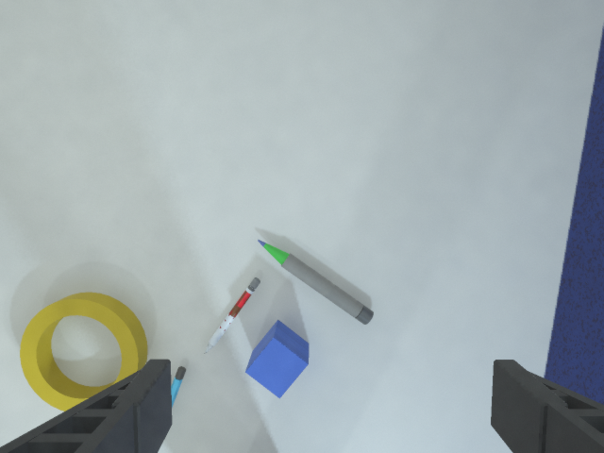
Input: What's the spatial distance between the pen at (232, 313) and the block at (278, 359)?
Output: 6.5 cm
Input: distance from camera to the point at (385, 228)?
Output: 41.9 cm
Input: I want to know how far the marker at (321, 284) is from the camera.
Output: 41.1 cm
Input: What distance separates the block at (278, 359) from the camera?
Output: 38.5 cm
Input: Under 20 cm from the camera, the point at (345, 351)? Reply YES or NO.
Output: NO
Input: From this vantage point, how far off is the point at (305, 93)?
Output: 40.8 cm
